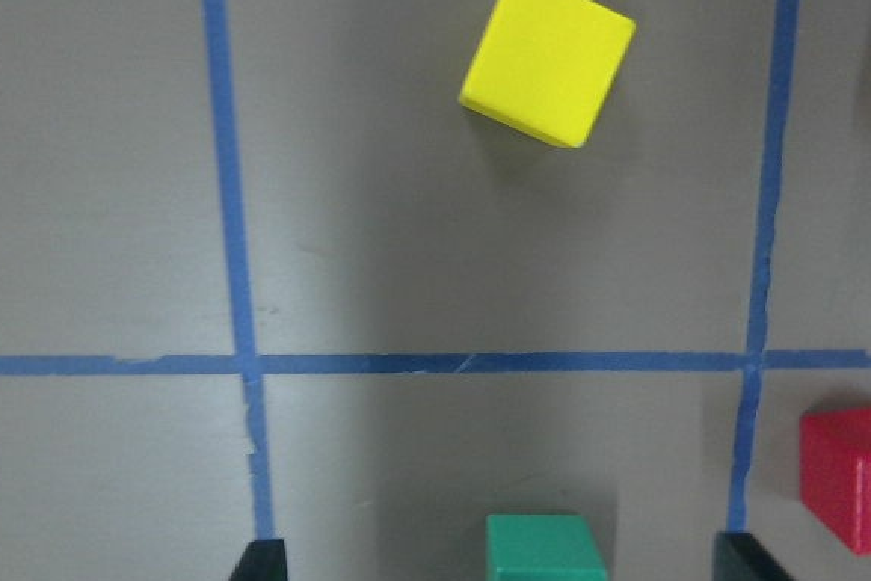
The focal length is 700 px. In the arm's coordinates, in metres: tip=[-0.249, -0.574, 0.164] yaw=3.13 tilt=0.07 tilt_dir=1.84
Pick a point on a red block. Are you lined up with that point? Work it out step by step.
Red block: pixel (861, 453)
Where the gripper would land: (462, 357)
Gap right in the image ≈ 0.171 m
Gap up in the image ≈ -0.038 m
Image right, in the arm's axes = (cos(yaw), sin(yaw)) = (cos(3.13), sin(3.13)) = (-1.000, 0.012)
Image up, in the arm's axes = (-sin(yaw), cos(yaw)) = (-0.012, -1.000)
Move = gap right × image right + gap up × image up = 0.171 × (-1.000, 0.012) + (-0.038) × (-0.012, -1.000) = (-0.171, 0.040) m
New position = tip + move = (-0.249, -0.574) + (-0.171, 0.040) = (-0.420, -0.534) m
Distance to move = √((-0.171)² + 0.040²) = 0.176 m
Lined up (within 0.02 m)? 0.176 ≥ 0.02, so no
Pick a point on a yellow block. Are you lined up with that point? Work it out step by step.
Yellow block: pixel (551, 49)
Where the gripper would land: (462, 357)
Gap right in the image ≈ 0.032 m
Gap up in the image ≈ 0.130 m
Image right, in the arm's axes = (cos(yaw), sin(yaw)) = (cos(3.13), sin(3.13)) = (-1.000, 0.012)
Image up, in the arm's axes = (-sin(yaw), cos(yaw)) = (-0.012, -1.000)
Move = gap right × image right + gap up × image up = 0.032 × (-1.000, 0.012) + 0.130 × (-0.012, -1.000) = (-0.034, -0.130) m
New position = tip + move = (-0.249, -0.574) + (-0.034, -0.130) = (-0.283, -0.704) m
Distance to move = √((-0.034)² + (-0.130)²) = 0.134 m
Lined up (within 0.02 m)? 0.134 ≥ 0.02, so no
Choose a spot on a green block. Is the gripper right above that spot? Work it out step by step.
Green block: pixel (545, 566)
Where the gripper would land: (462, 357)
Gap right in the image ≈ 0.033 m
Gap up in the image ≈ -0.086 m
Image right, in the arm's axes = (cos(yaw), sin(yaw)) = (cos(3.13), sin(3.13)) = (-1.000, 0.012)
Image up, in the arm's axes = (-sin(yaw), cos(yaw)) = (-0.012, -1.000)
Move = gap right × image right + gap up × image up = 0.033 × (-1.000, 0.012) + (-0.086) × (-0.012, -1.000) = (-0.032, 0.086) m
New position = tip + move = (-0.249, -0.574) + (-0.032, 0.086) = (-0.281, -0.488) m
Distance to move = √((-0.032)² + 0.086²) = 0.092 m
Lined up (within 0.02 m)? 0.092 ≥ 0.02, so no
